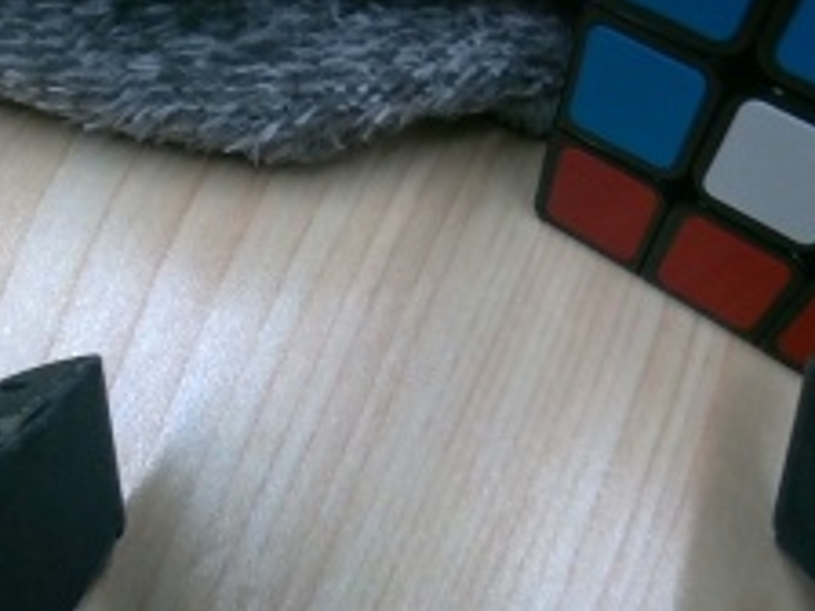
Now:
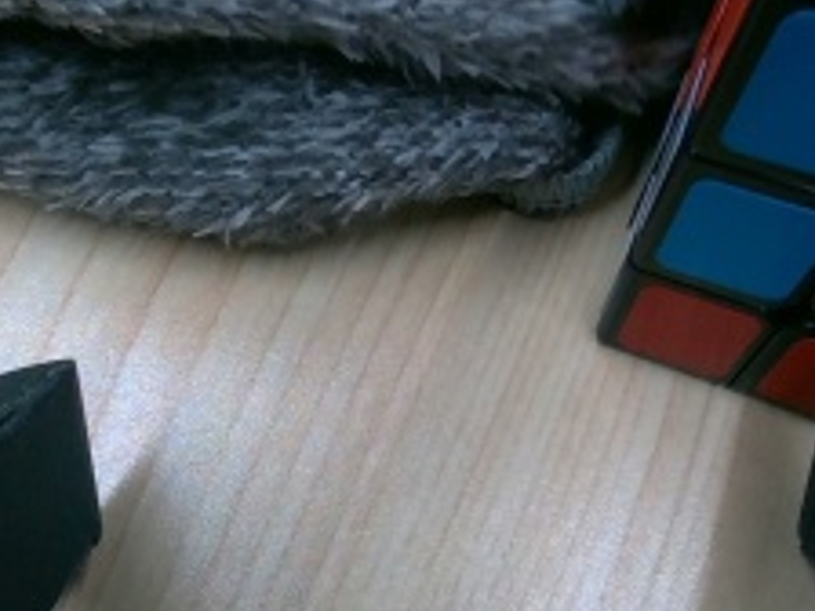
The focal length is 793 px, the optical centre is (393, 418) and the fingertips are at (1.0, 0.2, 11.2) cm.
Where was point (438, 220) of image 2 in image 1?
[452, 137]
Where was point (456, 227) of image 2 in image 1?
[469, 144]
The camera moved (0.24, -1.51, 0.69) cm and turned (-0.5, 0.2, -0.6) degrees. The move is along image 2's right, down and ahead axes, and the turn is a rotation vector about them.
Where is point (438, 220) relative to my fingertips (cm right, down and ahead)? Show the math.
In image 1: (452, 137)
Lens distortion: small
Corrected for the turn = (452, 137) rotated by (0.5, -0.2, 0.6) degrees = (452, 130)
Shift in y = 130 - 220 = -90 px
Pixels from centre = 130 - 418 = -288 px
Depth = (focal length * move down - pixels from centre * move ahead) / shift = (793 * (-1.51) - (-288) * 0.69) / (-90) = (-1197.43 - (-198.72)) / (-90) = -998.71 / (-90) = 11.1 cm
Right of the camera = (x - centre x) * depth / focal length = (438 - 393) * 11.1 / 793 = 0.6 cm
Down from the camera = (y - centre y) * depth / focal length = (220 - 418) * 11.1 / 793 = -2.8 cm
Offset = (right, down, depth) - fingertips = (0.6, -2.8, 11.1) - (1.0, 0.2, 11.2) = (-0.4, -3.0, -0.1) cm
Is that point where the fingertips would close? no
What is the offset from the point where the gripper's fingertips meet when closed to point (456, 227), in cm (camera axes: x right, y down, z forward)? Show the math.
In image 1: (469, 144)
Lens distortion: small
Corrected for the turn = (469, 144) rotated by (0.5, -0.2, 0.6) degrees = (469, 137)
Shift in y = 137 - 227 = -90 px
Pixels from centre = 137 - 418 = -281 px
Depth = (focal length * move down - pixels from centre * move ahead) / shift = (793 * (-1.51) - (-281) * 0.69) / (-90) = (-1197.43 - (-193.89)) / (-90) = -1003.54 / (-90) = 11.2 cm
Right of the camera = (x - centre x) * depth / focal length = (456 - 393) * 11.2 / 793 = 0.9 cm
Down from the camera = (y - centre y) * depth / focal length = (227 - 418) * 11.2 / 793 = -2.7 cm
Offset = (right, down, depth) - fingertips = (0.9, -2.7, 11.2) - (1.0, 0.2, 11.2) = (-0.1, -2.9, 0.0) cm
Is that point where the fingertips would close? no
